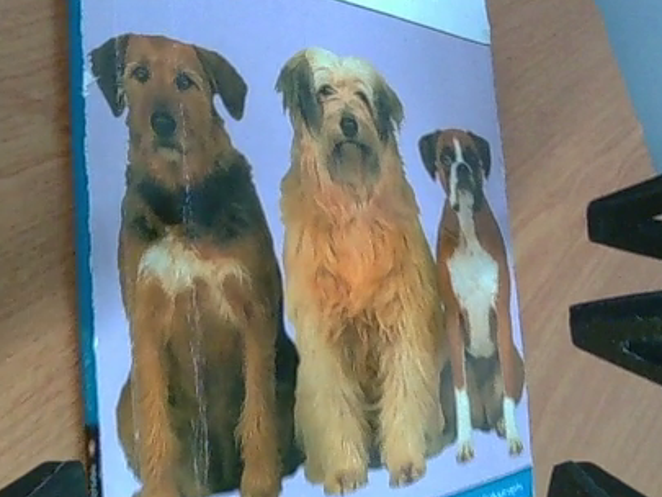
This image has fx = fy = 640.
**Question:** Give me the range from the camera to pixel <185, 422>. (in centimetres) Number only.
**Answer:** 14.6

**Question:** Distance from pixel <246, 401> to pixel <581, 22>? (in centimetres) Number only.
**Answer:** 26.5

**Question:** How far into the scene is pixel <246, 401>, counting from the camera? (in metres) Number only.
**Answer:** 0.157

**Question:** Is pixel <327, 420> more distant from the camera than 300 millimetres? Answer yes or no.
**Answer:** No.

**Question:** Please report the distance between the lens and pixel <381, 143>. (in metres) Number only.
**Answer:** 0.196

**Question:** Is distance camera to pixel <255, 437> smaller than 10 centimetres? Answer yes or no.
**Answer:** No.

